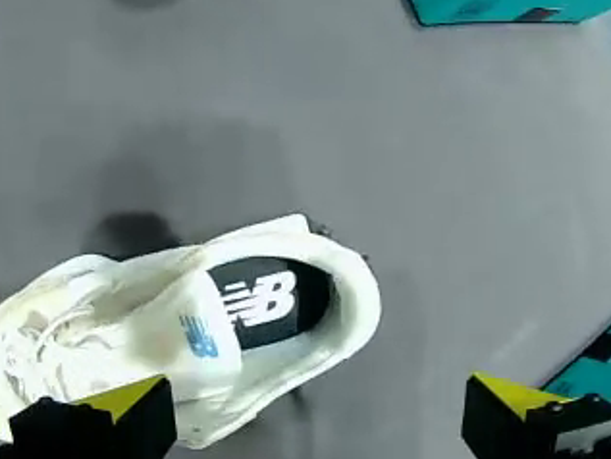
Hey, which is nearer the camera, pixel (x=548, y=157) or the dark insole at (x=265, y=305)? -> Of pixel (x=548, y=157) and the dark insole at (x=265, y=305), the shallower in depth is the dark insole at (x=265, y=305).
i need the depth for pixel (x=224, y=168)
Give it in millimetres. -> The depth of pixel (x=224, y=168) is 287mm.
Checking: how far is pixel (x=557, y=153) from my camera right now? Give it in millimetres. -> Pixel (x=557, y=153) sits 386mm from the camera.
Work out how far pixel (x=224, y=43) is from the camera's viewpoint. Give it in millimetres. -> In this image, the depth of pixel (x=224, y=43) is roughly 287mm.
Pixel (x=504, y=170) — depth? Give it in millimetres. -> The depth of pixel (x=504, y=170) is 361mm.
